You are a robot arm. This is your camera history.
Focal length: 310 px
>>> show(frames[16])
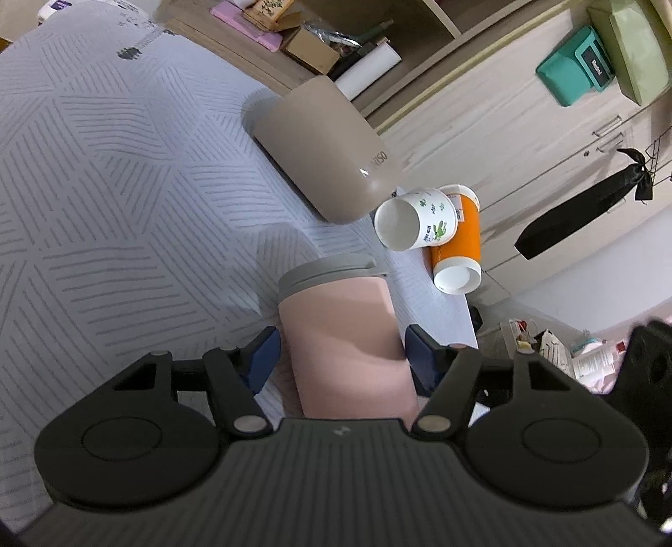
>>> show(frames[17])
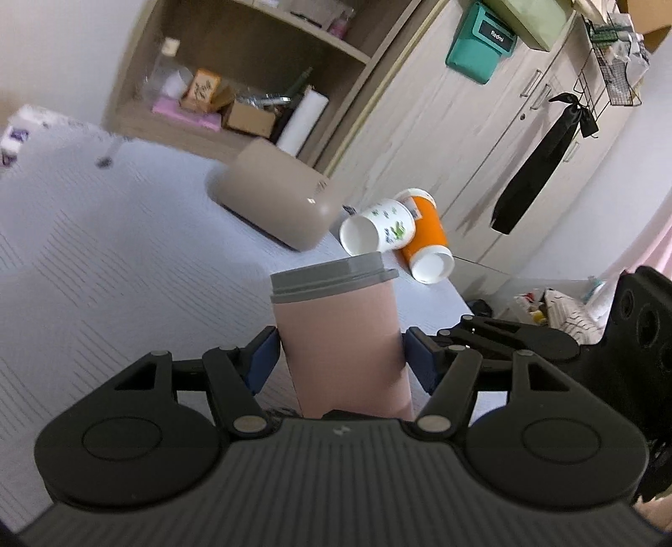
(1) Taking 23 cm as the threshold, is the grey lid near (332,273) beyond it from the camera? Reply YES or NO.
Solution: NO.
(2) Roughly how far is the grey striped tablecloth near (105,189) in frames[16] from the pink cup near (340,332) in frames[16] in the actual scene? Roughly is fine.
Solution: 14 cm.
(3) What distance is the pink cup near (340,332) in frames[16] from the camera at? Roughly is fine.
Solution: 14 cm.
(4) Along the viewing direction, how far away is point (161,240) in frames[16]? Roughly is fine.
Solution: 14 cm.
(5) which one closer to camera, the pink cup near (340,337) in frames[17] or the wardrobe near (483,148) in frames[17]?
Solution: The pink cup.
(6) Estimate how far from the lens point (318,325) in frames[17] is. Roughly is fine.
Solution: 13 cm.
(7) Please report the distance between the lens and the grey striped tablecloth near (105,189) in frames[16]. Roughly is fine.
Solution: 13 cm.
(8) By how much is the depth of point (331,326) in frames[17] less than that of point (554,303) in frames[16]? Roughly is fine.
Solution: 107 cm.
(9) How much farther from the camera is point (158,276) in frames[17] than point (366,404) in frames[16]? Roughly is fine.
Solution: 6 cm.
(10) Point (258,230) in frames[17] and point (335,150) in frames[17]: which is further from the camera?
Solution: Point (335,150) in frames[17].
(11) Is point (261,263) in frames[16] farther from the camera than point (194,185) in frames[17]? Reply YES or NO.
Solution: NO.
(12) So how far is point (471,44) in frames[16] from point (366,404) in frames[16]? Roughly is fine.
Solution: 64 cm.
